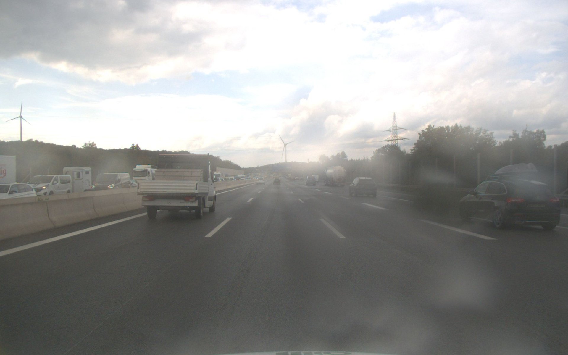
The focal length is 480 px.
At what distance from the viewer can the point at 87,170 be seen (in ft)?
146

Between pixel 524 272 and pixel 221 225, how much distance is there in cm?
930

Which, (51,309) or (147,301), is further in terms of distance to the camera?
(147,301)

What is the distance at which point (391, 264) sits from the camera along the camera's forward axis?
27.1 feet

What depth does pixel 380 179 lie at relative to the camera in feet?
128

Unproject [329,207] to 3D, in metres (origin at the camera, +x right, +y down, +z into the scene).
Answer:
(2.08, 1.61, 24.23)

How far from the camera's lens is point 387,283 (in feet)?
22.5

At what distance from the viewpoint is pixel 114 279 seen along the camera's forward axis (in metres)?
6.93

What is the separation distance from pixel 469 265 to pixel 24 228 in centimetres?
1088

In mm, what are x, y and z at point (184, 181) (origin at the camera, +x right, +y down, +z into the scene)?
(-3195, 199, 14666)

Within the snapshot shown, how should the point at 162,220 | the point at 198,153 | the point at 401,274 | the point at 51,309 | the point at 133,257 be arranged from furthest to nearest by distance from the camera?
the point at 198,153 > the point at 162,220 > the point at 133,257 > the point at 401,274 > the point at 51,309

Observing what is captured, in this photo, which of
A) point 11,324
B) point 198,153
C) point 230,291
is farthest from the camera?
point 198,153

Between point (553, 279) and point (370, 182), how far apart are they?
106 feet

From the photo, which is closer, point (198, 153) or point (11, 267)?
point (11, 267)

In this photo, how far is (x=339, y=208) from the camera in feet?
79.6

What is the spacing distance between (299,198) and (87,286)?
28.6m

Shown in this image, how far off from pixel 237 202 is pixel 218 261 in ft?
64.1

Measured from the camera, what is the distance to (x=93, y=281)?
6827 mm

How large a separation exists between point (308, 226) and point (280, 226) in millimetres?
862

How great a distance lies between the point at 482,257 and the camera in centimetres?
917

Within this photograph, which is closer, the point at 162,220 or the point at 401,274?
the point at 401,274

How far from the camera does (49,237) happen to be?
1181 cm

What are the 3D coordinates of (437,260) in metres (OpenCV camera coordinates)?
(2.78, 1.53, 8.94)
